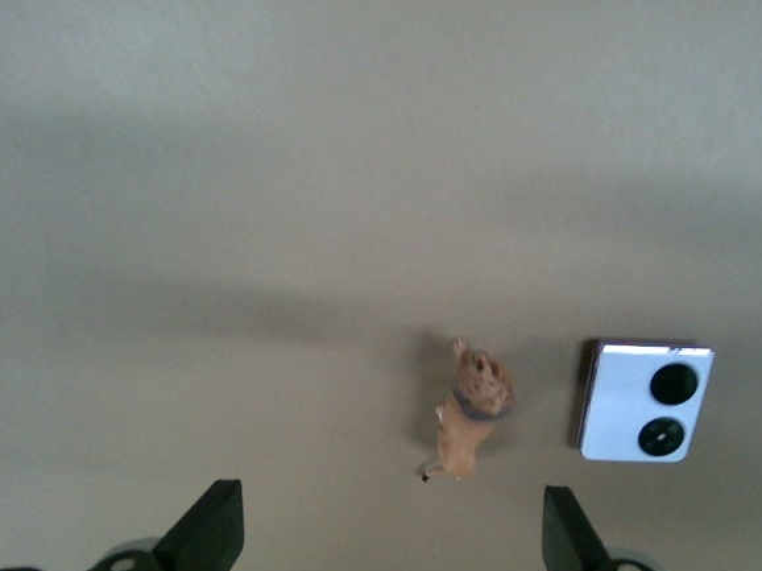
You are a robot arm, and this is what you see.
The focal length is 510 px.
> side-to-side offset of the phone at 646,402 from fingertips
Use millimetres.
right: 150 millimetres
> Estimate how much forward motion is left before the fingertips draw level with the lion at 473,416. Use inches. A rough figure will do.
4 inches
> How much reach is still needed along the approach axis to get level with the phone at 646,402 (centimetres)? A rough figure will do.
16 centimetres
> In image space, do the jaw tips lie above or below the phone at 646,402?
below
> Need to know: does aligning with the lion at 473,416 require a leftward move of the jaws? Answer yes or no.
no
